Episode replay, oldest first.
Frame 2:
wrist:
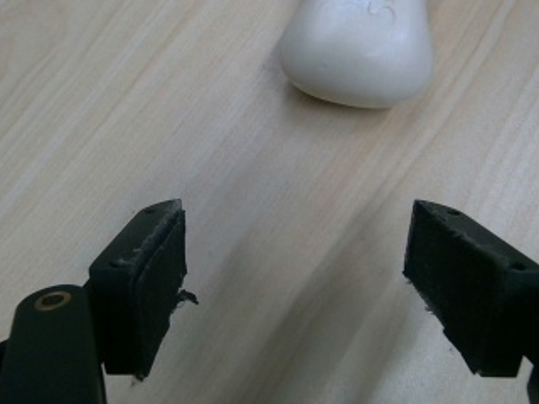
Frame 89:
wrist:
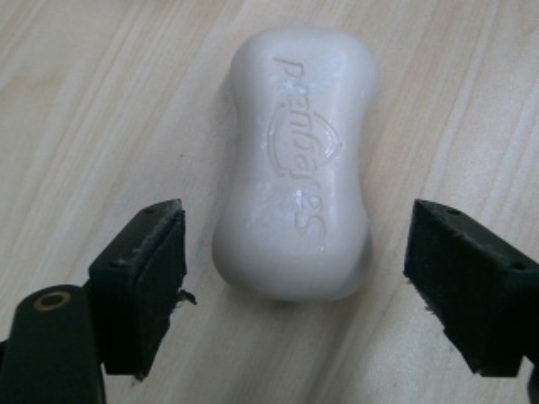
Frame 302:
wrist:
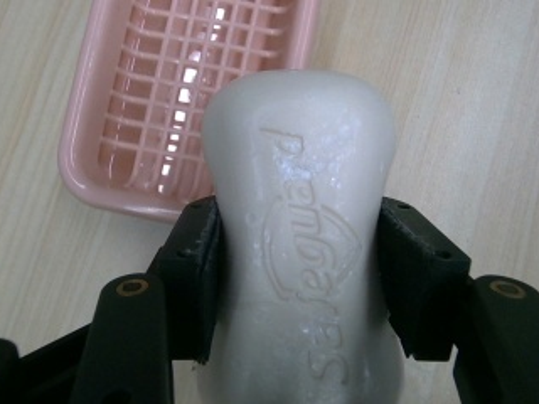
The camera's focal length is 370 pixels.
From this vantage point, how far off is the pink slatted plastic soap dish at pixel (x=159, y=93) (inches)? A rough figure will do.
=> It's roughly 6in from the lens.
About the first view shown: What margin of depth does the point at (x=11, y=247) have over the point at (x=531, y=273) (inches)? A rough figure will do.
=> That's about 3in.
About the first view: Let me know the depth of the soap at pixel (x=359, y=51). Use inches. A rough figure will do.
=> Approximately 4in.
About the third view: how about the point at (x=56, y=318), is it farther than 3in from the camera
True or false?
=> true
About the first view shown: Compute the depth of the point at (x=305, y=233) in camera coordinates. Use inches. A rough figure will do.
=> That's 5in.
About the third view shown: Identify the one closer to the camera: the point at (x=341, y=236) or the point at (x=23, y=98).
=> It looks like the point at (x=341, y=236) is nearer.
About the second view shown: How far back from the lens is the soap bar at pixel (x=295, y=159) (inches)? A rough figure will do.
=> Its depth is about 4in.
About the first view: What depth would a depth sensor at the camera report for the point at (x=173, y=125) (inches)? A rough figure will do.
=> That's 6in.
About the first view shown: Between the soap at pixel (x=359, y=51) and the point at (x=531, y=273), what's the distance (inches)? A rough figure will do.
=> It comes to 3in.
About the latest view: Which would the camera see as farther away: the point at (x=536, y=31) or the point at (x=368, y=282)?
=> Probably the point at (x=536, y=31).
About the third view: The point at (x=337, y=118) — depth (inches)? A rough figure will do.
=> Approximately 3in.
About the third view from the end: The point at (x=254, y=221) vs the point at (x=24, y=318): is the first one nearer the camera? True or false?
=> false
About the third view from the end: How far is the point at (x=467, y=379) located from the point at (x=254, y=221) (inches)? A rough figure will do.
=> It's about 3in.
